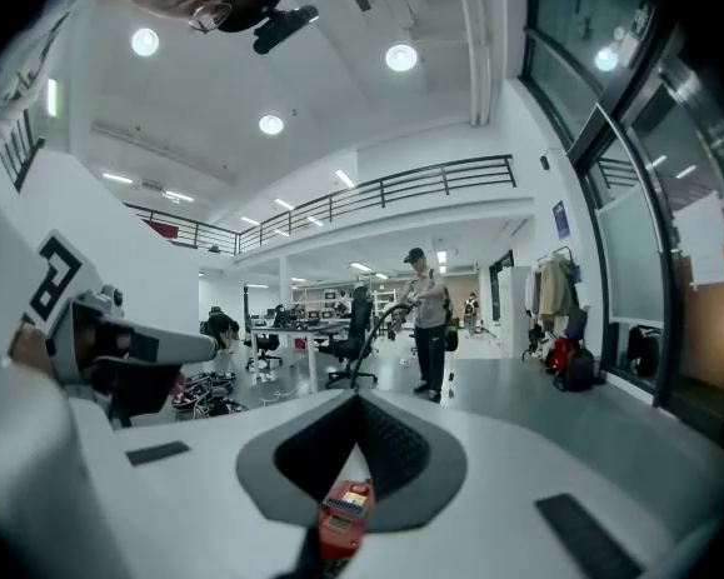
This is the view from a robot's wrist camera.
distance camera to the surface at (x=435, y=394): 1774 millimetres.
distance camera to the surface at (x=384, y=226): 3590 millimetres.
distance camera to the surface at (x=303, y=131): 3934 millimetres.
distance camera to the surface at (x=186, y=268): 3191 millimetres.
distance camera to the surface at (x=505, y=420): 1151 millimetres.
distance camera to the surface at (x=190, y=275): 3260 millimetres.
